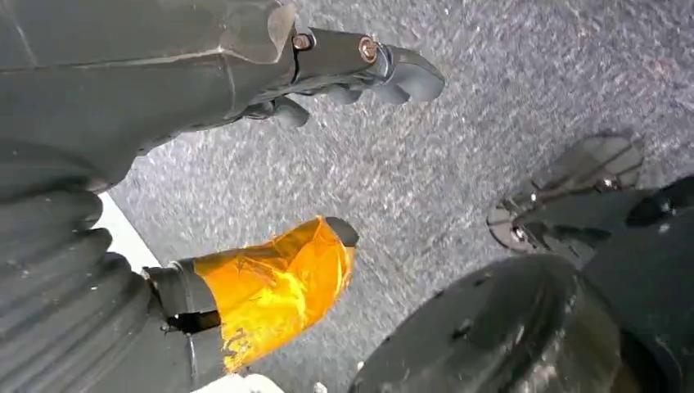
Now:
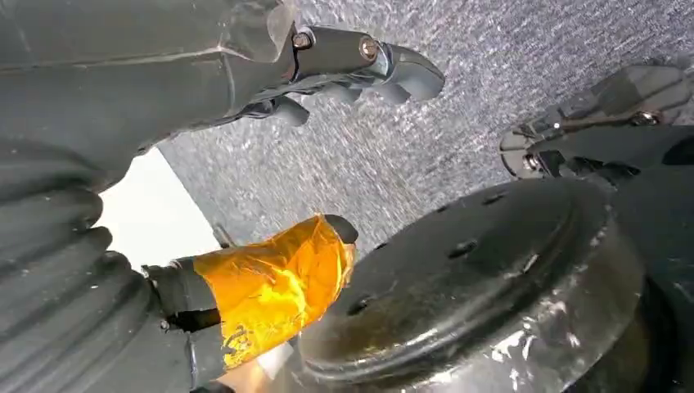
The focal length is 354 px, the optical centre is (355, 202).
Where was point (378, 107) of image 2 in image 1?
[367, 197]
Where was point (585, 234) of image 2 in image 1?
[561, 303]
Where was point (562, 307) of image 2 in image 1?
[552, 370]
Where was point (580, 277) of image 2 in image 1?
[562, 341]
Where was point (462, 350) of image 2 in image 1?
out of view
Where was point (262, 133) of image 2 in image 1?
[258, 235]
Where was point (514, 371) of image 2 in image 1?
out of view
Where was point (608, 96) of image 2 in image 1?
[572, 165]
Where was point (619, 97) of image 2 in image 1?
[582, 166]
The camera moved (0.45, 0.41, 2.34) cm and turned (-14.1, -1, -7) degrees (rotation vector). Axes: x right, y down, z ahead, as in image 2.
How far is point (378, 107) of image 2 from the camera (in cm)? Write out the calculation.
Same point in image 1: (367, 197)
Lens distortion: small
With the camera's turn undone = (367, 197) rotated by (14.1, 1, 7) degrees = (380, 110)
Disparity in y = 110 - 107 = 3 px, too small to triangulate
Depth ≈ 80.1 cm
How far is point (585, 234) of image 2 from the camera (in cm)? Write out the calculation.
Same point in image 1: (561, 303)
Lens distortion: small
With the camera's turn undone = (561, 303) rotated by (14.1, 1, 7) degrees = (551, 238)
Disparity in x = 551 - 585 = -34 px
Pixels from centre = 551 - 355 = 196 px
Depth = (focal length × move right - pixels from centre × move ahead) / disparity = (354 × 0.45 - 196 × 2.34) / (-34) = (159.3 - 458.64) / (-34) = -299.34 / (-34) = 8.8 cm
